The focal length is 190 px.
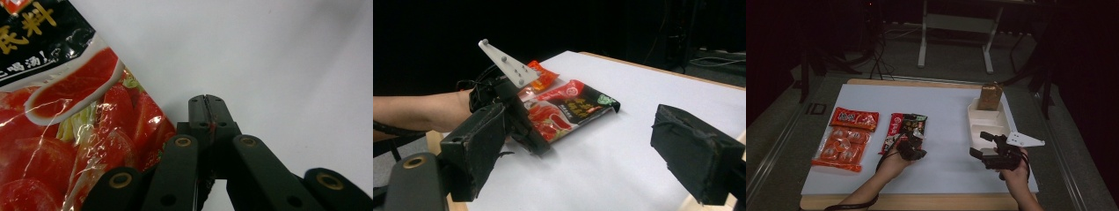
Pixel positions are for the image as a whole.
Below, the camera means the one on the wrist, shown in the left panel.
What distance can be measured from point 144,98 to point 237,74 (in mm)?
79

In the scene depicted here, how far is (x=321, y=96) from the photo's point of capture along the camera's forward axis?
15.3 cm

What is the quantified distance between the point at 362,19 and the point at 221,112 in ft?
0.67

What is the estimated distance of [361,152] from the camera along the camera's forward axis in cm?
14.5

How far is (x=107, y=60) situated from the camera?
97 millimetres

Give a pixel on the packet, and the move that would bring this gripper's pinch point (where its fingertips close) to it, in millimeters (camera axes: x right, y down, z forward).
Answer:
(79, 127), offset (-56, 2, -31)

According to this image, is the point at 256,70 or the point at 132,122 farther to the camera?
the point at 256,70

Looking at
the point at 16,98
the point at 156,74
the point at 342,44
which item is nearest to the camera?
the point at 16,98

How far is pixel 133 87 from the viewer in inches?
3.80

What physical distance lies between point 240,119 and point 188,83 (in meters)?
0.04

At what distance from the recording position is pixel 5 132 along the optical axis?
0.08 metres

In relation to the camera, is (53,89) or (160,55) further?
(160,55)

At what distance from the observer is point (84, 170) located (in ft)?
0.25

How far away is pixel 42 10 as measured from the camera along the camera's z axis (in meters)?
0.09

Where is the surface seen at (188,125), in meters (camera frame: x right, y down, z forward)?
(0.001, 0.009, 0.084)

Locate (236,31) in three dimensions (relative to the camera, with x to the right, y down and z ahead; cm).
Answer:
(4.0, -6.1, 15.6)

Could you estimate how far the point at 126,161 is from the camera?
82 millimetres

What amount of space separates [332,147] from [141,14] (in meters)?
0.18
